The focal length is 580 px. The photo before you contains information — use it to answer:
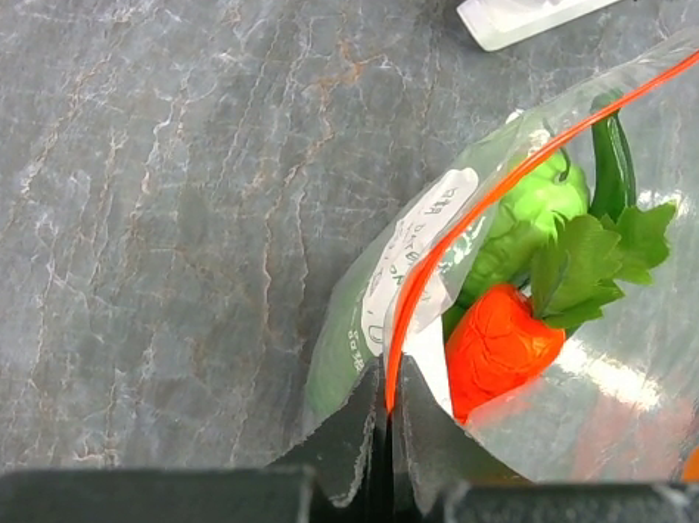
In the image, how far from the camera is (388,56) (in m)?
0.388

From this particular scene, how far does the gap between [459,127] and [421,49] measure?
0.060 m

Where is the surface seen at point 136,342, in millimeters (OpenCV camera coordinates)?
(-118, 46, 330)

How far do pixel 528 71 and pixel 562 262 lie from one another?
233 mm

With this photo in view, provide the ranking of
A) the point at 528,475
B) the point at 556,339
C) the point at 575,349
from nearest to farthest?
the point at 556,339 < the point at 528,475 < the point at 575,349

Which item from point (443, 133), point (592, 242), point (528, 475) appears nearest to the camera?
point (592, 242)

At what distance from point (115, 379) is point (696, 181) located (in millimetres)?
395

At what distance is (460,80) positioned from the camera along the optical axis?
389 mm

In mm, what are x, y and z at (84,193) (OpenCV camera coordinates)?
(-152, -39, 348)

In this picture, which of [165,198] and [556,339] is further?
[165,198]

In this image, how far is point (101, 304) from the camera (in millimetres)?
333

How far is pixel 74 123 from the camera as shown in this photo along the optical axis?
0.358 metres

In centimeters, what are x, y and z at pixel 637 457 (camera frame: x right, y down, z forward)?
(18.2, 12.3, 34.2)

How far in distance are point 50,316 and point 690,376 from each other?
392 mm

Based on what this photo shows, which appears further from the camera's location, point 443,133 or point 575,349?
point 443,133

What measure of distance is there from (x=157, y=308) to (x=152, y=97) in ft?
0.427

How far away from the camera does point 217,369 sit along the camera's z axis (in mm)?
329

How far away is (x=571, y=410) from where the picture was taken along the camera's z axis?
345mm

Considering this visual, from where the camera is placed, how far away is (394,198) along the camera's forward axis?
1.194 feet

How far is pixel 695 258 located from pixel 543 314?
0.736ft

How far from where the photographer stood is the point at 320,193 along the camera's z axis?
361mm

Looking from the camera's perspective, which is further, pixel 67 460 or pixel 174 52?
pixel 174 52

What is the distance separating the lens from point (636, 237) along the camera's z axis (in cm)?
20.7
